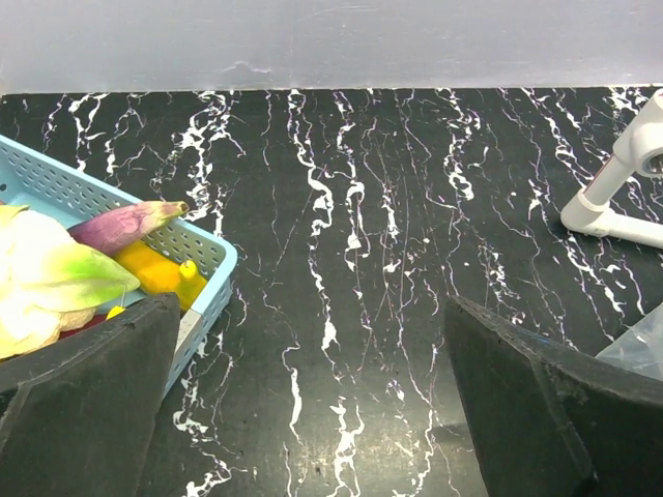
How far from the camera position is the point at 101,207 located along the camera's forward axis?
0.42 m

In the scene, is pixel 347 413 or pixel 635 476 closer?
pixel 635 476

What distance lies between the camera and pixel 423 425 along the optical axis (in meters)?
0.39

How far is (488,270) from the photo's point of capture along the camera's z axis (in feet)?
1.57

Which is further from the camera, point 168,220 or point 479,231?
point 479,231

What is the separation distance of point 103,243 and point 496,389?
1.128 feet

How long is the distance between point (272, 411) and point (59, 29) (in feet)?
1.61

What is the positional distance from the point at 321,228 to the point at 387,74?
0.874 feet

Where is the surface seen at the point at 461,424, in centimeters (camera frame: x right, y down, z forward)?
(11.3, 15.3, 38.9)

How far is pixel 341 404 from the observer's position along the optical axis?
0.39m

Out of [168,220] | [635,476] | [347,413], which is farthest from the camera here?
[347,413]

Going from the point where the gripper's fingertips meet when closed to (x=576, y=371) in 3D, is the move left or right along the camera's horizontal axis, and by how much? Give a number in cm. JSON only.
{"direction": "right", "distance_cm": 5.3}

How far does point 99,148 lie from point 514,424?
1.814 ft

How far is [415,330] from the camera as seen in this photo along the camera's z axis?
43.3 centimetres

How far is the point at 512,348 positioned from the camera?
0.328 feet

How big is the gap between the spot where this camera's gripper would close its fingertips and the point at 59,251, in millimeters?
256

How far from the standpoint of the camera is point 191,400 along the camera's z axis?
0.38m

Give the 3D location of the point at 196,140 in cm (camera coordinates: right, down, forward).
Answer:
(-16.6, -13.3, 54.5)

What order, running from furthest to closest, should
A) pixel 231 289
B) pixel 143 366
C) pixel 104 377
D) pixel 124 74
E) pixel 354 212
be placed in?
pixel 124 74 > pixel 354 212 > pixel 231 289 > pixel 143 366 > pixel 104 377

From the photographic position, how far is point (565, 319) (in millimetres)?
455

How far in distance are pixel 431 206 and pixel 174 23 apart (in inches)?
14.57

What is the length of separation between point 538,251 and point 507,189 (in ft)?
0.29

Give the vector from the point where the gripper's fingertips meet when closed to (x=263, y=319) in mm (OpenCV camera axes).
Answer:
(-58, 49, 276)

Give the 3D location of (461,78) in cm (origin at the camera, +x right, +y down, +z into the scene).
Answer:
(18.4, -24.1, 63.9)

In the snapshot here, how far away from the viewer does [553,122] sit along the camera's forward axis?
24.44 inches

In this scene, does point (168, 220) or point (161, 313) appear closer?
point (161, 313)

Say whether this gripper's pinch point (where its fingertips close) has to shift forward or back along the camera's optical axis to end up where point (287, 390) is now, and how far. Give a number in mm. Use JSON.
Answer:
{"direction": "forward", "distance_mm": 242}
